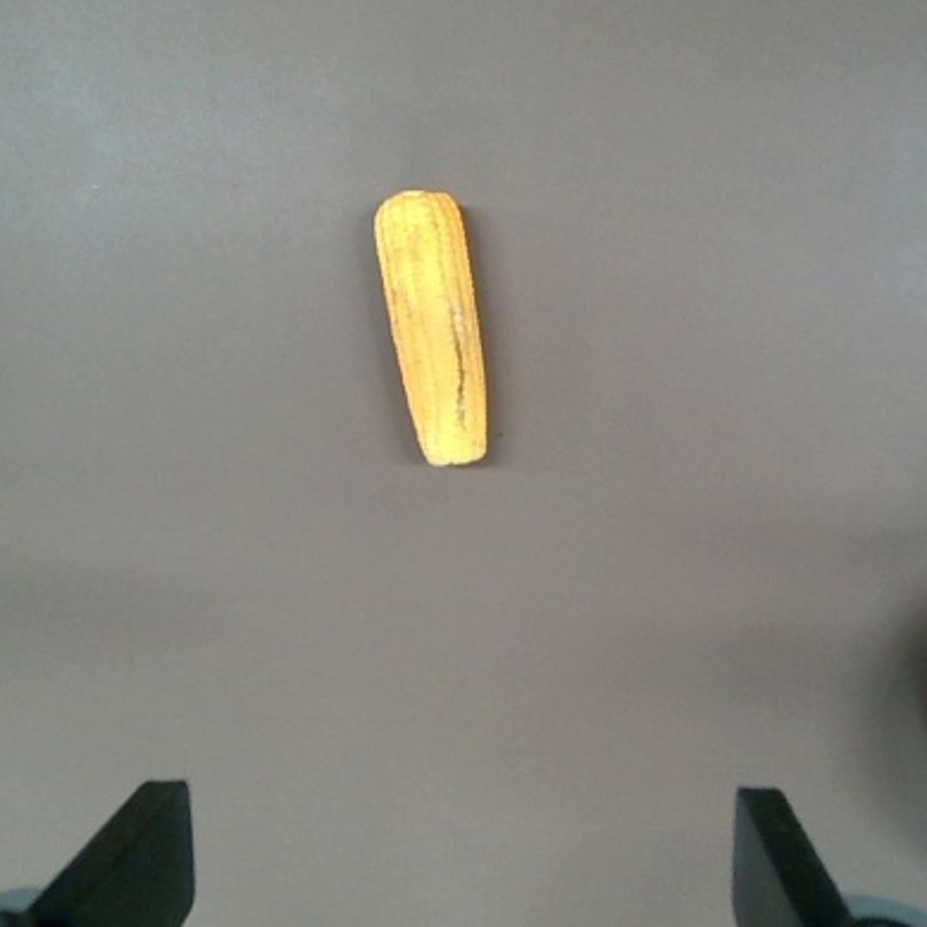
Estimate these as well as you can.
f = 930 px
the slim yellow-orange corn cob width estimate ... 5.1 cm
the slim yellow-orange corn cob end-to-end length ... 15.4 cm
the slim yellow-orange corn cob range from camera ... 51.0 cm
